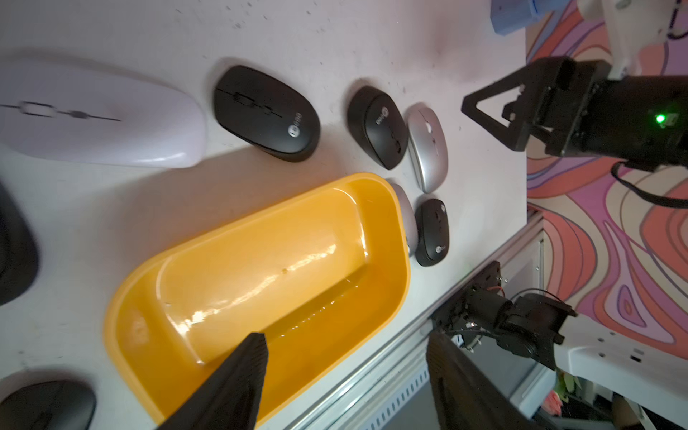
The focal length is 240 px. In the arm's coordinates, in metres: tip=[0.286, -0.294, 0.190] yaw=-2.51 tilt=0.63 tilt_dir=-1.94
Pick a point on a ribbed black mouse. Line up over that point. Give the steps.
Ribbed black mouse: at (431, 214)
Spot straight below the gripper: (255, 242)
Offset right in the picture ~ 0.242 m
Offset up in the picture ~ 0.009 m
Picture right, in the arm's axes = (cos(yaw), sin(yaw)) = (cos(-2.51), sin(-2.51)) = (-0.807, -0.590)
Picture up, in the arm's axes = (-sin(yaw), cos(yaw)) = (0.590, -0.807)
Move = offset right * picture right + offset up * picture up = 0.242 * (-0.807, -0.590) + 0.009 * (0.590, -0.807) = (-0.190, -0.150) m
Goal = tip + move = (0.286, -0.294) + (-0.190, -0.150) = (0.096, -0.444) m
Length of the move = sqrt((-0.190)**2 + (-0.150)**2) = 0.242 m
Lined up already (within 0.02 m)? 0.242 >= 0.02, so no
